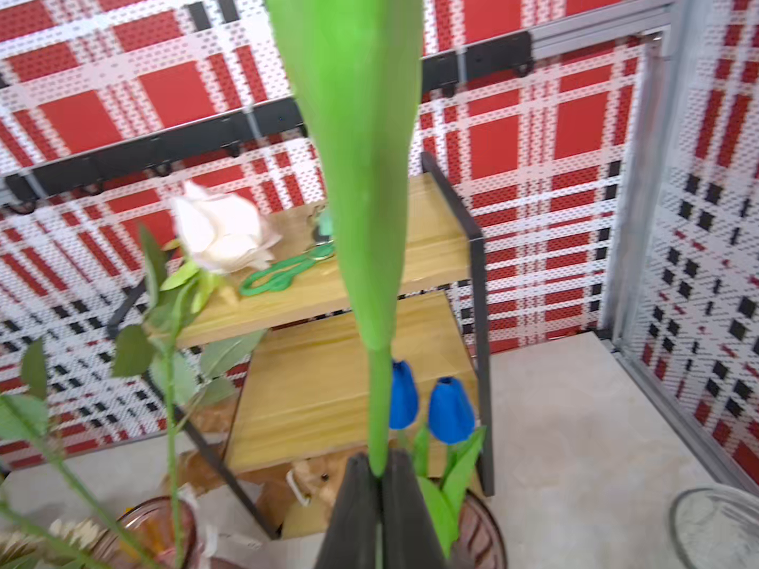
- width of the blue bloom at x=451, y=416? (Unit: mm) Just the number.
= 31
